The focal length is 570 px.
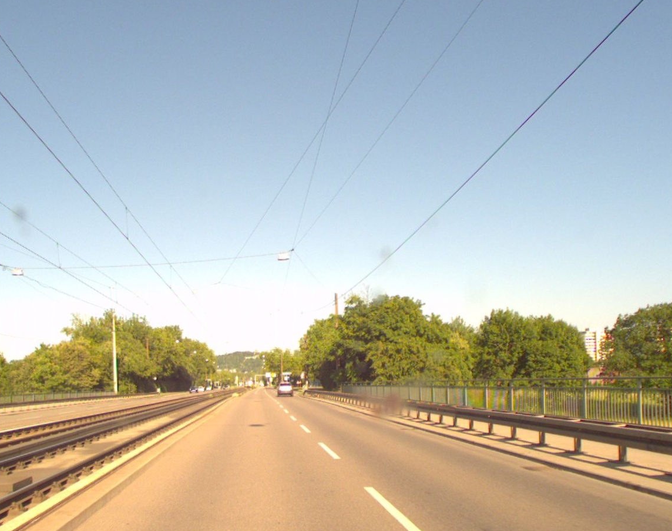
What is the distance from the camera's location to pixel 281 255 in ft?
95.4

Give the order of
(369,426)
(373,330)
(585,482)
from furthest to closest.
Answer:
(373,330) > (369,426) > (585,482)

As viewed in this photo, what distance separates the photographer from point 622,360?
81246mm

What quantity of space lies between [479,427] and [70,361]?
218ft

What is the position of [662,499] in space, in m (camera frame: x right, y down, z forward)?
(4.04, 2.93, 7.46)

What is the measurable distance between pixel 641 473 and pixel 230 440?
347 inches

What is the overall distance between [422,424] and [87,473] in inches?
478

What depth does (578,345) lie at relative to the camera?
273ft

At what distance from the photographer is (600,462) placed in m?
9.95

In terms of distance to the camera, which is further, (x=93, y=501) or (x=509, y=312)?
(x=509, y=312)

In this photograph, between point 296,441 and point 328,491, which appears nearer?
point 328,491

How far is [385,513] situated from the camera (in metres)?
6.41

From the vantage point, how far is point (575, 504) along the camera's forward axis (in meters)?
7.08

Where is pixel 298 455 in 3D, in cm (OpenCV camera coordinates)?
(-76, 372, 1099)

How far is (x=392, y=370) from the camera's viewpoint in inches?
2113

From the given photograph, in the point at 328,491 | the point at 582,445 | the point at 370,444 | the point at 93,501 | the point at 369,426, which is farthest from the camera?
the point at 369,426

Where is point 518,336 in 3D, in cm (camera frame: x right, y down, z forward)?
(2431, 999, 8212)

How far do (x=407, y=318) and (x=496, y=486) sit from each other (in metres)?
54.5

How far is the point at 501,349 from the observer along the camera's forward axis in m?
82.6

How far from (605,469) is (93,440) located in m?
11.7

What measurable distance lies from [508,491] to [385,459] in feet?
10.8

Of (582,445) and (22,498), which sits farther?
(582,445)

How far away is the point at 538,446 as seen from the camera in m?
12.2
